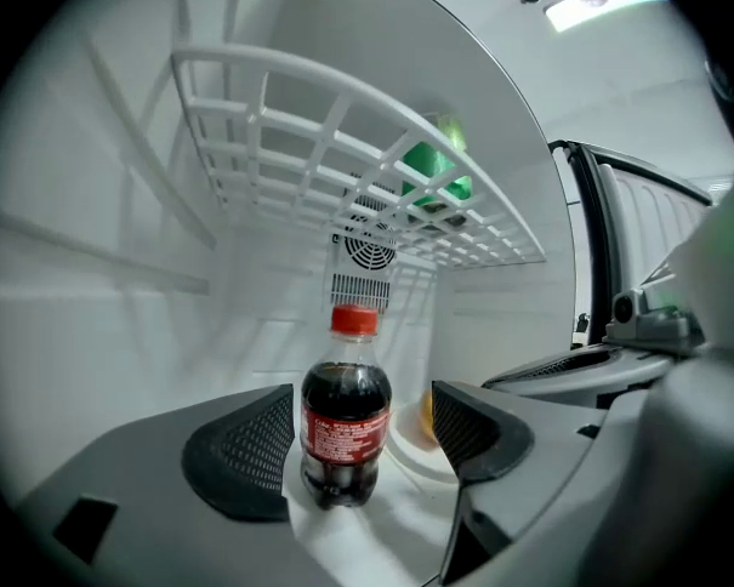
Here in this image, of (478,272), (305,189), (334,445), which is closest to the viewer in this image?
(334,445)

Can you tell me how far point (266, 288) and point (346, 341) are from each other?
125mm

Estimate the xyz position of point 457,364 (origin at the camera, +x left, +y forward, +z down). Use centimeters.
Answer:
(-15.3, 27.8, 11.9)

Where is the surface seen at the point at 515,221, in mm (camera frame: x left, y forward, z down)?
(-119, 119, -59)

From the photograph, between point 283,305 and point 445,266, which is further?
point 445,266

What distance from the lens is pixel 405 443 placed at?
0.18 m

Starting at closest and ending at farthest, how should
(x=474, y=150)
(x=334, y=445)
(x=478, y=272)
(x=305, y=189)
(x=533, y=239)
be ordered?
(x=334, y=445) < (x=305, y=189) < (x=533, y=239) < (x=474, y=150) < (x=478, y=272)

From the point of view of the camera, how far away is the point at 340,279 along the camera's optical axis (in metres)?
0.23

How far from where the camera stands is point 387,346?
0.27 meters

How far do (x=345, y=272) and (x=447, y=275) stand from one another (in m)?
0.19

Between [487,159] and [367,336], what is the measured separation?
29.9 centimetres

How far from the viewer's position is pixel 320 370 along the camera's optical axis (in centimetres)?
10.4

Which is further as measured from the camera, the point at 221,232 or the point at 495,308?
the point at 495,308

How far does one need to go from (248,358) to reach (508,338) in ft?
1.10

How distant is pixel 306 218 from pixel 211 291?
116 mm

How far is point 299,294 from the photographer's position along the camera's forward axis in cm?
20.1

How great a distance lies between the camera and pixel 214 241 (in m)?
0.13

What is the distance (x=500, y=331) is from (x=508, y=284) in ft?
0.23

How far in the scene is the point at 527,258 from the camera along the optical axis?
0.19 metres

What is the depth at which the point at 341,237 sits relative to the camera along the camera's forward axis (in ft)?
0.70

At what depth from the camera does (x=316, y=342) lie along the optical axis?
213 millimetres

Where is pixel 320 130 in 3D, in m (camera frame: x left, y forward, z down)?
(0.020, 0.064, -0.072)

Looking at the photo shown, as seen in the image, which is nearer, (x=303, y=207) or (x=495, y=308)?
(x=303, y=207)
